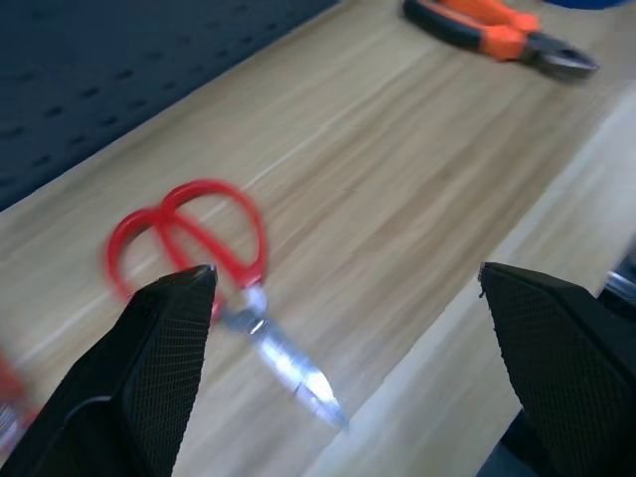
Camera distance of pixel <117, 82>? (in m) A rough figure will do. Leave out the unit. Answer: 0.25
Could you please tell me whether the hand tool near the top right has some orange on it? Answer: Yes, the tool near the top right has orange on it.
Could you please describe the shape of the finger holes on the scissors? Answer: The finger holes are rounded, oval loops.
Determine whether pixel <418, 224> or pixel <557, 438> is closer to the camera. Answer: pixel <557, 438>
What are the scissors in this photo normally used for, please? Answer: Cutting paper and similar materials
Tell me the distance between the camera and the red-handled scissors at <230, 260>. (in m) A rough figure will do. Leave out the unit. Answer: 0.22
What is the distance between the camera and pixel <54, 281>? (in m) A rough figure will do. Leave out the unit. Answer: 0.22
